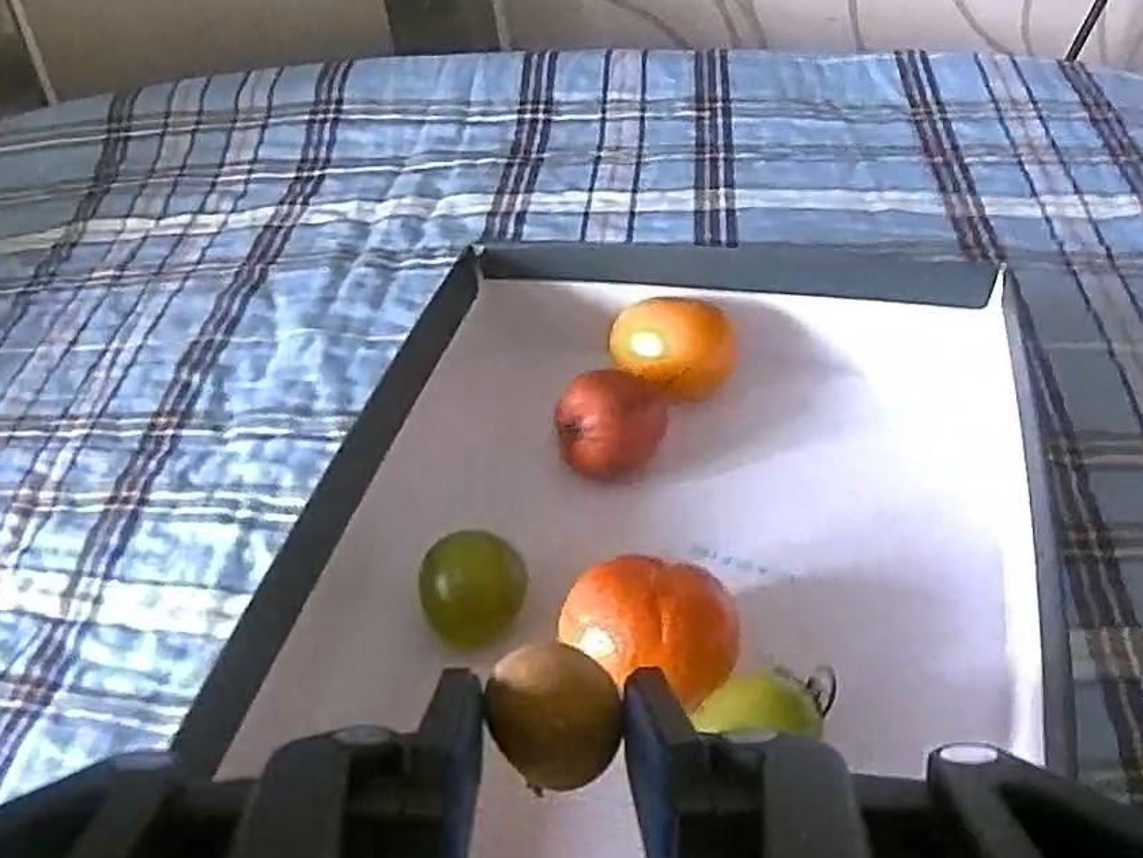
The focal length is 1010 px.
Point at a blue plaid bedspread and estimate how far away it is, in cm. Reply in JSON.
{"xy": [667, 154], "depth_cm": 43.6}
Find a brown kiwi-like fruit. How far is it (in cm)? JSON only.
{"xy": [554, 733], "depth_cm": 12.6}
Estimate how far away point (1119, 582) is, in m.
0.237
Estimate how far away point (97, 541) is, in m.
0.307
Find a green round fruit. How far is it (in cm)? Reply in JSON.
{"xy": [472, 586], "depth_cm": 24.2}
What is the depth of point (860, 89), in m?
0.452
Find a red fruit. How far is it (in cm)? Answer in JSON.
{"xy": [608, 422], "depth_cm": 27.9}
